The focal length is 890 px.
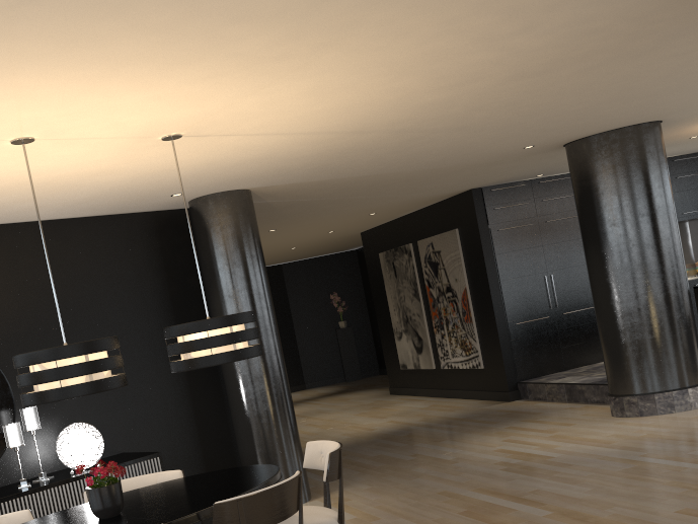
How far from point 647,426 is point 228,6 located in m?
6.27

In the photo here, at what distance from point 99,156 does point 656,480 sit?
4.27 metres

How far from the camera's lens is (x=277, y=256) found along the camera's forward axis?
1674 centimetres

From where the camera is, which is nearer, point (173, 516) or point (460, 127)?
point (173, 516)

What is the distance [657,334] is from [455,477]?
2.59 meters

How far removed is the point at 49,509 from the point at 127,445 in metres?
1.21

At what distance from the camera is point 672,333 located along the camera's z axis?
28.2 feet

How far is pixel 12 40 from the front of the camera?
3168 mm

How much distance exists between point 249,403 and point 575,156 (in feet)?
13.2

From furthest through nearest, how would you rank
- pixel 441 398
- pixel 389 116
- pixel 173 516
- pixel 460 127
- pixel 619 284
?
pixel 441 398 → pixel 619 284 → pixel 460 127 → pixel 389 116 → pixel 173 516

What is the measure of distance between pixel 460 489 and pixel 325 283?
40.3 ft

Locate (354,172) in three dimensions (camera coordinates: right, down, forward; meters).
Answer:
(0.04, -0.78, 8.04)

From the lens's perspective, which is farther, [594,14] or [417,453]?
[417,453]

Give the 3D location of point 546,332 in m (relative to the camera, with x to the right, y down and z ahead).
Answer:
(2.54, 0.92, 11.64)

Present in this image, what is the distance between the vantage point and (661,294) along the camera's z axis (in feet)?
28.3

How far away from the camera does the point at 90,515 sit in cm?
458

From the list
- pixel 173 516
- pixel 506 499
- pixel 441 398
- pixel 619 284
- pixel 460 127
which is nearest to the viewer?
pixel 173 516

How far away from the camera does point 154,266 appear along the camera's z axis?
304 inches

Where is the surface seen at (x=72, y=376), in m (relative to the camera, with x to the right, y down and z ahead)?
(-1.33, 0.55, 4.22)

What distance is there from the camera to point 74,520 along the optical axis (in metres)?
4.52

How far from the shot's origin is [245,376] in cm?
747

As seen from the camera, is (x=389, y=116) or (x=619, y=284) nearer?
(x=389, y=116)

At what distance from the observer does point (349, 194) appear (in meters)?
9.49
